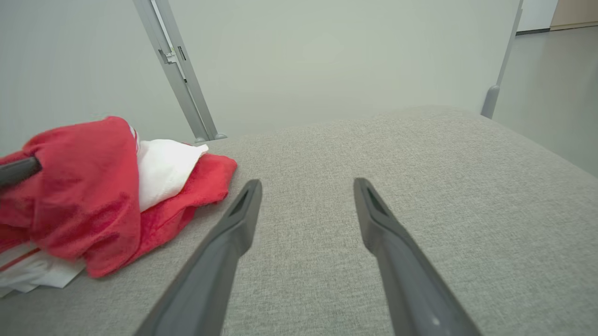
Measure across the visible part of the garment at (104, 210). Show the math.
Real size ≈ 14.0 cm
Edges: (88, 272), (128, 125)
Size in the image = sqrt((128 - 88)^2 + (272 - 125)^2) = 152 px
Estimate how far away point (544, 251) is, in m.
0.166
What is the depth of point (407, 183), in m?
0.243
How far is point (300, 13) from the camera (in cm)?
58.7
